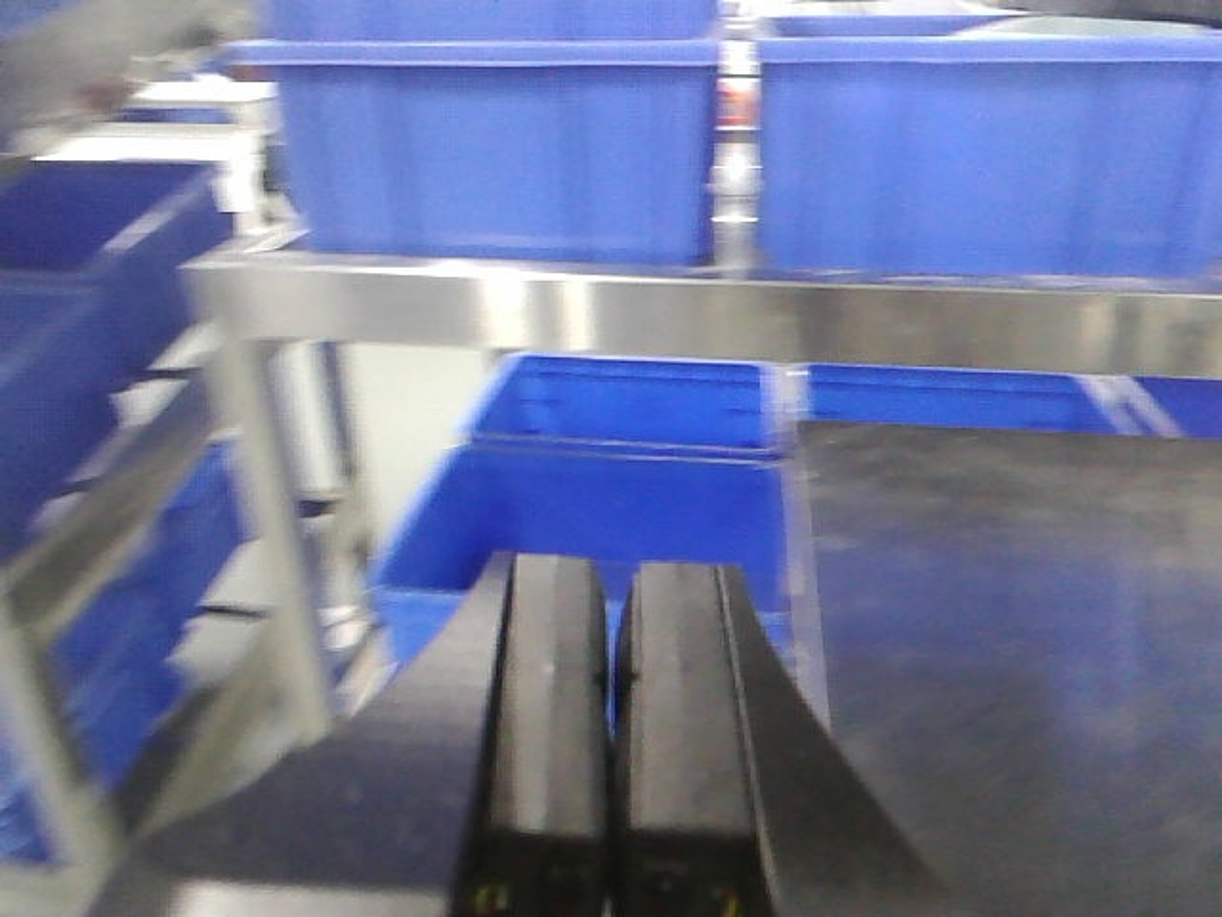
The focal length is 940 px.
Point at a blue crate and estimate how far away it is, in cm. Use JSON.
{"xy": [558, 151], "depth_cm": 68.5}
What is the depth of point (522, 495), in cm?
126.5
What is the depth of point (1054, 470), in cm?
58.8
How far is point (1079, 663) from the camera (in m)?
0.43
